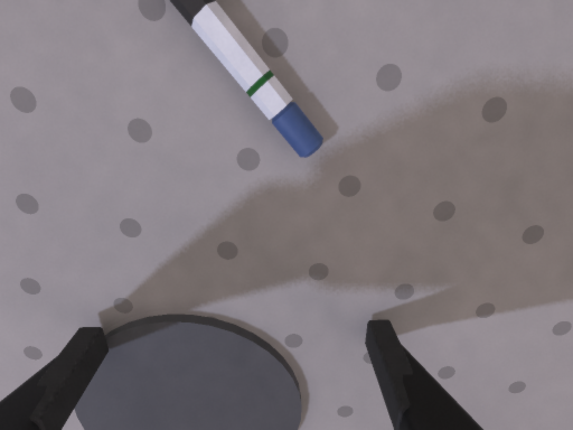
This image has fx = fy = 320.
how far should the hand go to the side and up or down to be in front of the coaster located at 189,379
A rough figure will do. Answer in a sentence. Go 19mm to the left and 20mm down.
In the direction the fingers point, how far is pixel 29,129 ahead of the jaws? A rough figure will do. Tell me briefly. 6mm in the pointing direction.
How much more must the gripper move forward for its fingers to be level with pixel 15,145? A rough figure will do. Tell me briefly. Approx. 6mm.
